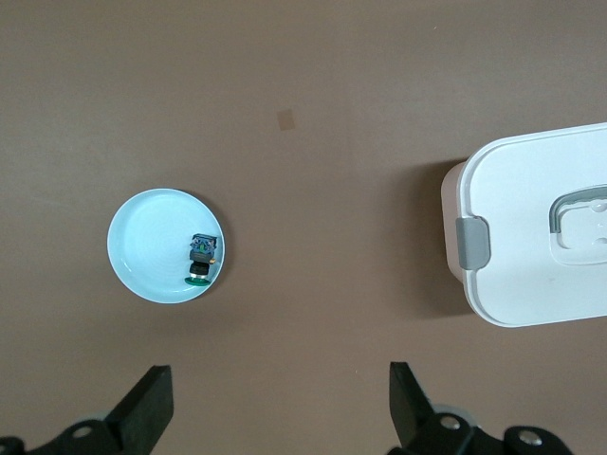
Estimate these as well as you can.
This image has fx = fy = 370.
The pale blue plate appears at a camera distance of 590 millimetres.
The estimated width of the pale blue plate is 185 millimetres.
